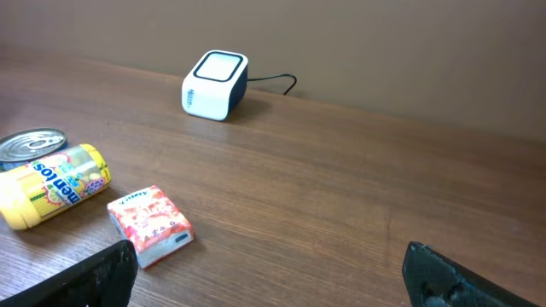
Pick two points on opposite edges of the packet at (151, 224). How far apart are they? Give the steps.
True size ≈ 7.3 cm
Edge pixels: (133, 192), (169, 254)
Size in the image = sqrt((169 - 133)^2 + (254 - 192)^2) = 72 px
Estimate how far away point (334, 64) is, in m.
0.557
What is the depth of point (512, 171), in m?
0.433
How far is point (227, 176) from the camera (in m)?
0.365
